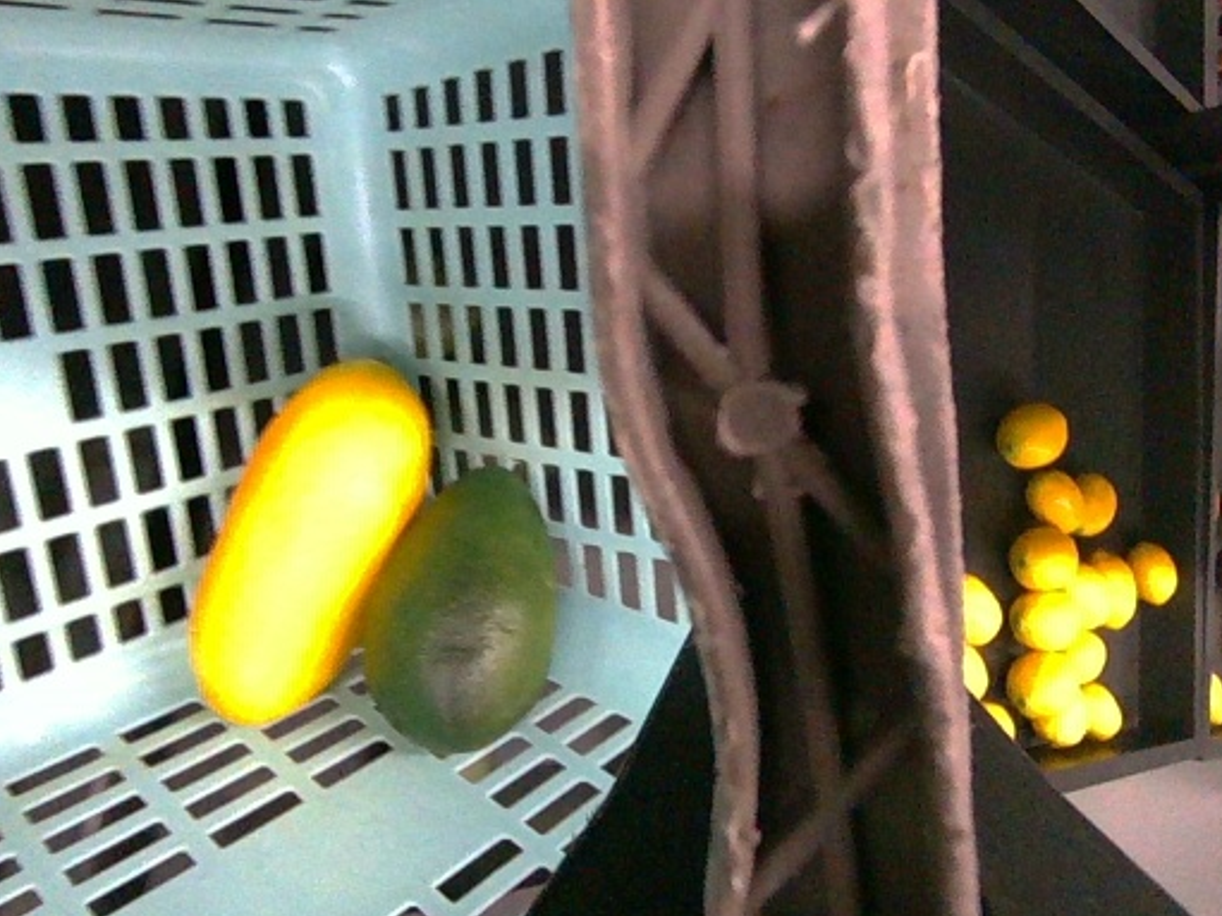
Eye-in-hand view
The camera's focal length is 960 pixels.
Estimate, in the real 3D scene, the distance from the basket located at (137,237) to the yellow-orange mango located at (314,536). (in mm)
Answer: They're about 104 mm apart.
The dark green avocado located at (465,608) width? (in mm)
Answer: The dark green avocado located at (465,608): about 57 mm.
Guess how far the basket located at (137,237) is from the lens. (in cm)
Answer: That's 28 cm.
